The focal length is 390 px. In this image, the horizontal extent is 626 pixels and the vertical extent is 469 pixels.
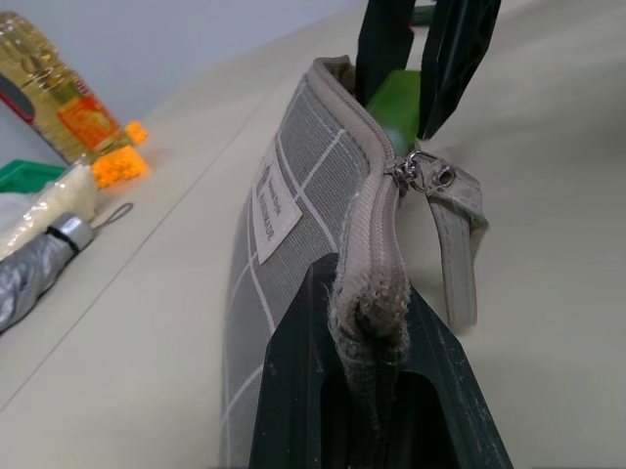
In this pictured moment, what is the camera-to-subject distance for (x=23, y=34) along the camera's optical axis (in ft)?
1.651

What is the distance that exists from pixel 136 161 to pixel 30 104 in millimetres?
198

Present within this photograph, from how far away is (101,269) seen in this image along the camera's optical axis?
0.329 metres

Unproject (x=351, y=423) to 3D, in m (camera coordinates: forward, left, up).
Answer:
(0.062, -0.006, -0.030)

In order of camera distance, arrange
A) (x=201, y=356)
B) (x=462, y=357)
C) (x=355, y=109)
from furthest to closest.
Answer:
(x=201, y=356) → (x=355, y=109) → (x=462, y=357)

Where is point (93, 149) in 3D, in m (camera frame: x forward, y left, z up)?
(0.563, 0.319, 0.128)

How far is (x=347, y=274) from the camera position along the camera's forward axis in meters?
0.064

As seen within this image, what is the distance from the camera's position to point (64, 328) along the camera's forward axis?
28.4 centimetres

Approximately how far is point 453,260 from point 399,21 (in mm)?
108

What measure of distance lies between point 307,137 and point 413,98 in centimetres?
4.5

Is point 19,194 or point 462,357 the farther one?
point 19,194

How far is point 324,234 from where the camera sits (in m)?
0.113

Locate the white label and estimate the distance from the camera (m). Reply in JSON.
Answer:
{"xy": [276, 200], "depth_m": 0.147}

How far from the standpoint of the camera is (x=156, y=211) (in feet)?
1.200

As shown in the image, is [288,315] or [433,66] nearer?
[288,315]

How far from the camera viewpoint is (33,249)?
0.348m

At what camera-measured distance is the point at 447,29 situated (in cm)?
12.9

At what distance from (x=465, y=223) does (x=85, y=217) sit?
1.390 ft
